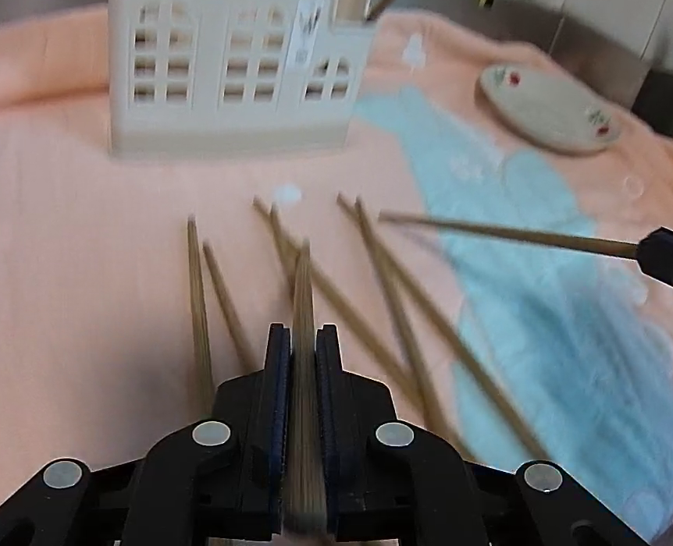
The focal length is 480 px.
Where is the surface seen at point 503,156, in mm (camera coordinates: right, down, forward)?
(166, -111, 444)

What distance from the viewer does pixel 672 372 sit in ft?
0.936

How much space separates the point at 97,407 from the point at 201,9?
0.229 meters

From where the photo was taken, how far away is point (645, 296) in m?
0.337

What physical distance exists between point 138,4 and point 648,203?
50.8 centimetres

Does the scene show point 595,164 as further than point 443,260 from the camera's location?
Yes

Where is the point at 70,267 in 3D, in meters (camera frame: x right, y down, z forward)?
(-0.146, 0.000, 0.237)

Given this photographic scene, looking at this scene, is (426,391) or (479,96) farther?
(479,96)

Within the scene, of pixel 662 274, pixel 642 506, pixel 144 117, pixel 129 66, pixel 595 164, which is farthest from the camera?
pixel 595 164

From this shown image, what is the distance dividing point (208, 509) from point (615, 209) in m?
0.468

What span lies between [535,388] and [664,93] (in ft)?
1.767

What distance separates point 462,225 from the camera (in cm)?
33.9

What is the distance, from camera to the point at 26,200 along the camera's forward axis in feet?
0.851

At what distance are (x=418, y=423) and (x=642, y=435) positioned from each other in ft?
0.510

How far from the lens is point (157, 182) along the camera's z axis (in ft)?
0.995

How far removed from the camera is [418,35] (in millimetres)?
503

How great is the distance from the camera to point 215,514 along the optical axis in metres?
0.068

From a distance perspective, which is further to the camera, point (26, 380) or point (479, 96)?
point (479, 96)

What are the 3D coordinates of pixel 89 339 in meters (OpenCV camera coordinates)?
(-0.120, 0.035, 0.213)

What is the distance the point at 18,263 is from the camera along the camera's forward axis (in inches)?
8.97

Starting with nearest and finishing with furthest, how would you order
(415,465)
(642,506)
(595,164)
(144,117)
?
(415,465), (642,506), (144,117), (595,164)

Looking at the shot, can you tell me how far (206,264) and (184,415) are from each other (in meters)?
0.094

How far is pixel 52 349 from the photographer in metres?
0.203
